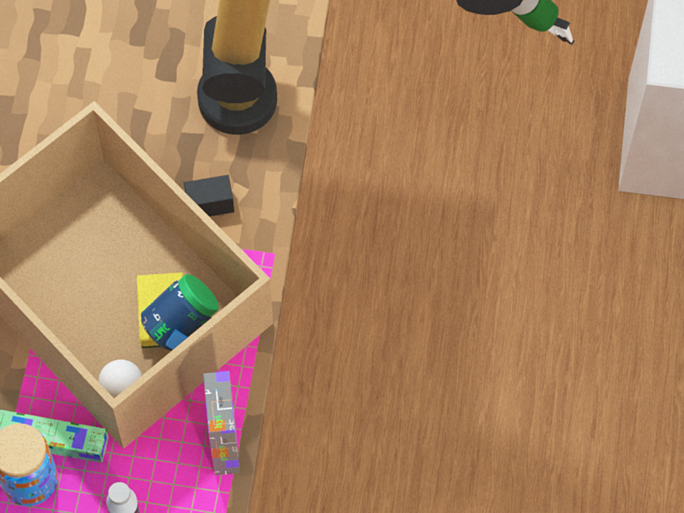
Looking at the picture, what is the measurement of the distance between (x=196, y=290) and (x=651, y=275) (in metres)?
1.370

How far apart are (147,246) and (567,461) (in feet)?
3.713

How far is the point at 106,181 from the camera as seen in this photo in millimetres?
3482

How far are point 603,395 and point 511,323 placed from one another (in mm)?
228

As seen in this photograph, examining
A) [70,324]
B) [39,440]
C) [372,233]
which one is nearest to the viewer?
[39,440]

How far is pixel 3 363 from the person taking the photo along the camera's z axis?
3.358m

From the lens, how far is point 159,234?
3444 millimetres

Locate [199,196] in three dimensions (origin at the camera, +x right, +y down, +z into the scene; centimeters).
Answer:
(-22.0, -9.3, 342.0)

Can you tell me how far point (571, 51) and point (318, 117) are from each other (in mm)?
545

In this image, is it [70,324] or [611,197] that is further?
[611,197]

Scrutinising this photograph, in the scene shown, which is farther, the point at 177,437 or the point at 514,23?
the point at 514,23

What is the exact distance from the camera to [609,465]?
13.768ft

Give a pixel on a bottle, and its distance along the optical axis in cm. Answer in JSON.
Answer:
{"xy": [122, 499], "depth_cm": 313.2}

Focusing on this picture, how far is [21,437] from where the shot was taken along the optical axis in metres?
3.161

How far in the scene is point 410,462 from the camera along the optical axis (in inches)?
165.25

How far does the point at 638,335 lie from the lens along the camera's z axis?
14.130 feet

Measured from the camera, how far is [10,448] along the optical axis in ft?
10.348

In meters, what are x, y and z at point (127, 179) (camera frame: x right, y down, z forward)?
(-0.335, -0.121, 3.458)

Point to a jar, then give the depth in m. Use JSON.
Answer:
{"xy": [26, 465], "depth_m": 3.144}
